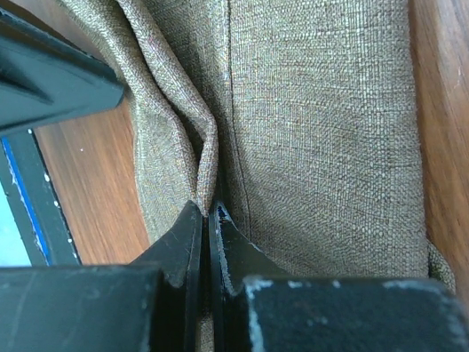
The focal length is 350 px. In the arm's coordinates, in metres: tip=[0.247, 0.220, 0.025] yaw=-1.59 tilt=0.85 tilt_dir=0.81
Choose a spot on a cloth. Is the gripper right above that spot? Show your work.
Cloth: pixel (266, 55)
Going straight down, the gripper lands at: (219, 200)
Error right in the picture ≈ 0.020 m
Error up in the picture ≈ 0.062 m
Picture right, in the arm's axes = (cos(yaw), sin(yaw)) = (cos(-1.59), sin(-1.59)) = (-0.019, -1.000)
Picture up, in the arm's axes = (-sin(yaw), cos(yaw)) = (1.000, -0.019)
Move = error right × picture right + error up × picture up = 0.020 × (-0.019, -1.000) + 0.062 × (1.000, -0.019) = (0.062, -0.021) m
Goal = tip + move = (0.247, 0.220) + (0.062, -0.021) = (0.309, 0.199) m
Distance to move = √(0.062² + (-0.021)²) = 0.065 m
Lined up (within 0.02 m)? 0.065 ≥ 0.02, so no
